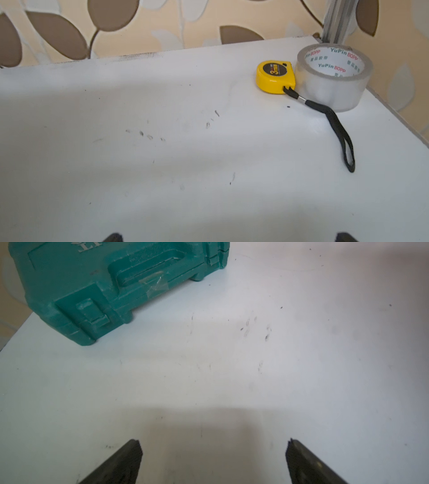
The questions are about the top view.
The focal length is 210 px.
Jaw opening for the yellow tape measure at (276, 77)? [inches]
2.1
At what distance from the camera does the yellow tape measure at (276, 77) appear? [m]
0.294
